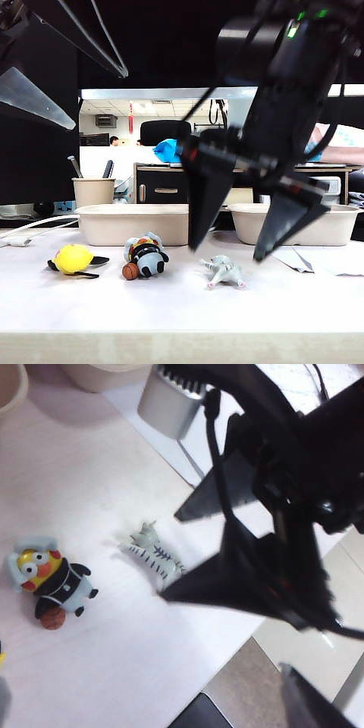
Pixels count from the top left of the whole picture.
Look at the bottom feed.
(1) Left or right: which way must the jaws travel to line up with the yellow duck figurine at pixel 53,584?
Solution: left
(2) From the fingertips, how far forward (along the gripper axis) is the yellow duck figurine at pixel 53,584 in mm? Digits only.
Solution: 127
